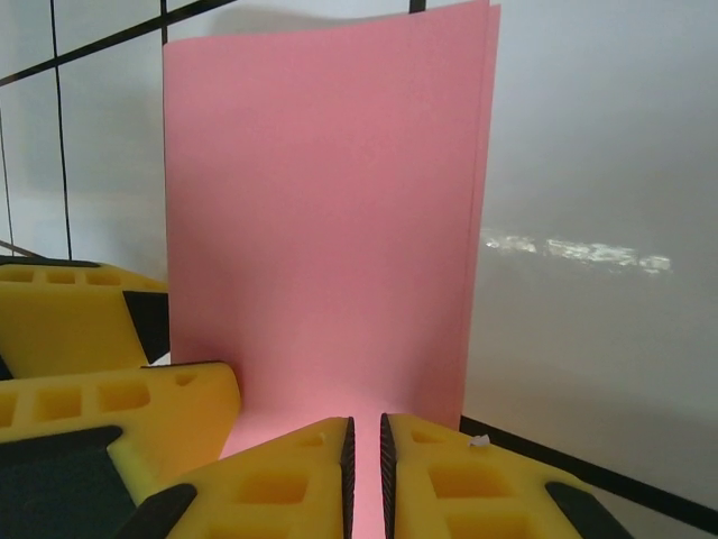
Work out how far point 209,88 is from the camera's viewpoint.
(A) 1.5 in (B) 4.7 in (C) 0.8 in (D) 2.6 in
(B)
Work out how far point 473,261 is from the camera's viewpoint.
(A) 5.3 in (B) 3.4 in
(B)
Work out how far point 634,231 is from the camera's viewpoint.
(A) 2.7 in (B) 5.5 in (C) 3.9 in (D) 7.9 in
(A)
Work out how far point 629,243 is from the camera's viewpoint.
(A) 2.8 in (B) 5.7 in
(A)
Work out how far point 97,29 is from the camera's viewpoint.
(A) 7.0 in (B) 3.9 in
(A)
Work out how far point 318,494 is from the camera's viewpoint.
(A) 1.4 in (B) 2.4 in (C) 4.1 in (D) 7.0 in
(B)
